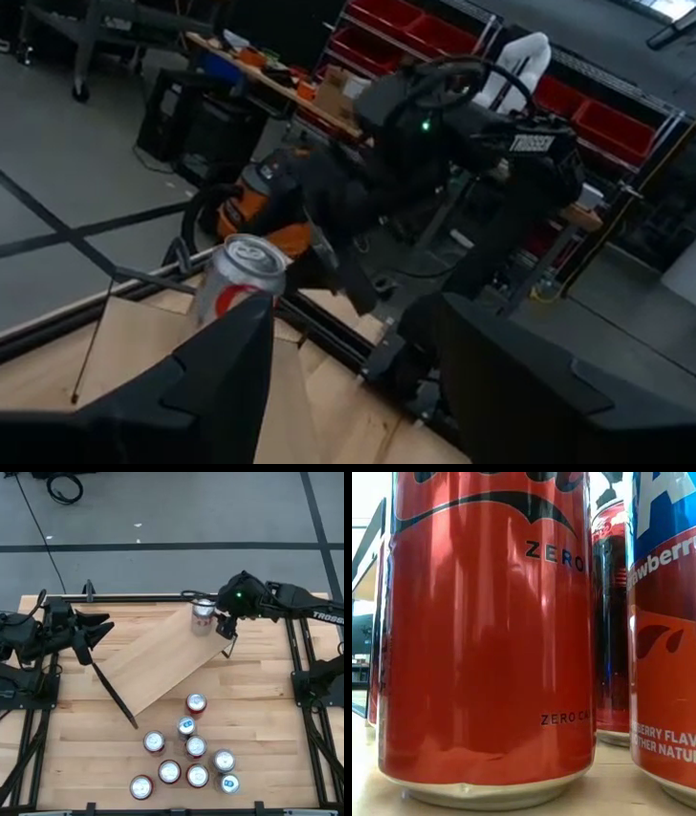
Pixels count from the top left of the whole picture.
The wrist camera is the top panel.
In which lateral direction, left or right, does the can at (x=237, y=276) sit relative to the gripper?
Left
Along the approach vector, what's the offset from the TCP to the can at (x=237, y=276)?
247 mm
